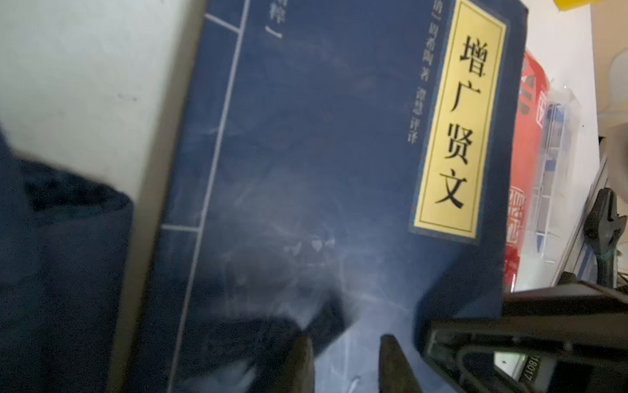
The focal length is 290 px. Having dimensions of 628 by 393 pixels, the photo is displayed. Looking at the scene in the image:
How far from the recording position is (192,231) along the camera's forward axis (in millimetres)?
82

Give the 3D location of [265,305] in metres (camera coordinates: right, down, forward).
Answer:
(-0.014, 0.031, 0.092)

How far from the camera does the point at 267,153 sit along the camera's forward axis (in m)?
0.088

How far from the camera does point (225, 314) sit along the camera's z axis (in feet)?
0.287

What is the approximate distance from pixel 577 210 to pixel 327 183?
337mm

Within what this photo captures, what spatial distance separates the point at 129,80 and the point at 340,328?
92 millimetres

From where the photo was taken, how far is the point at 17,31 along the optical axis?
2.51 inches

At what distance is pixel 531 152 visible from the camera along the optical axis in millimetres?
187

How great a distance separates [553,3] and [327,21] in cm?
22.9

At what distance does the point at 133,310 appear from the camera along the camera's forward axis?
0.266 ft

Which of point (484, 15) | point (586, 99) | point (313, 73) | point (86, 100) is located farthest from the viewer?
point (586, 99)

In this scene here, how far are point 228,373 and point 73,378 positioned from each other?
0.036 meters

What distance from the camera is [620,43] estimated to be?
290 mm

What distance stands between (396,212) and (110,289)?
0.281ft

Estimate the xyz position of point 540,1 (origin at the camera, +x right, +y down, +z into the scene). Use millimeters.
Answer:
(164, -133, 186)

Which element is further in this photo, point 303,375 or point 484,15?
point 484,15

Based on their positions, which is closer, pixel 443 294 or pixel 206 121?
pixel 206 121

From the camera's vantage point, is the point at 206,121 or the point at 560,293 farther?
the point at 560,293

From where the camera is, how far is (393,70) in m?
0.101

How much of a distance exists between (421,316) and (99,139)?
118mm

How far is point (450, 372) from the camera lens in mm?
115

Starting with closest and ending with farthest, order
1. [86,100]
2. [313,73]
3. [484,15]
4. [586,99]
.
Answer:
1. [86,100]
2. [313,73]
3. [484,15]
4. [586,99]

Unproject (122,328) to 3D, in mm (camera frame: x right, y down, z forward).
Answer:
(-48, 31, 80)
